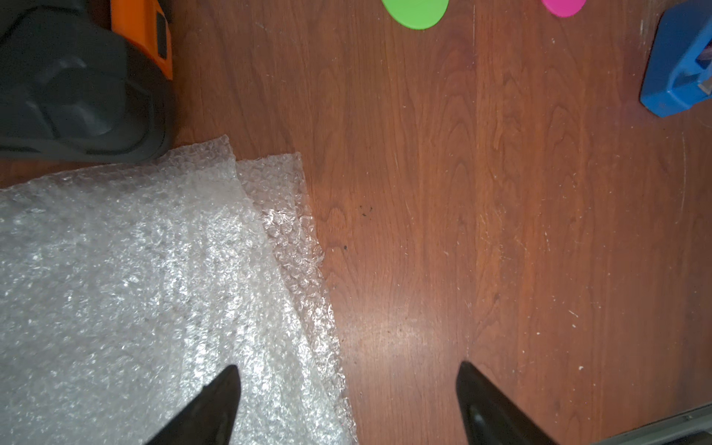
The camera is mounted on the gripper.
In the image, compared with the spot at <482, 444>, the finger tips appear higher.
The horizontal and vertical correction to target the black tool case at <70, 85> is 12.9cm to the left and 9.1cm up.
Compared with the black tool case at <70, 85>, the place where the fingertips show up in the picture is lower.
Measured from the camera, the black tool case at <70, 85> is 11.4cm away.
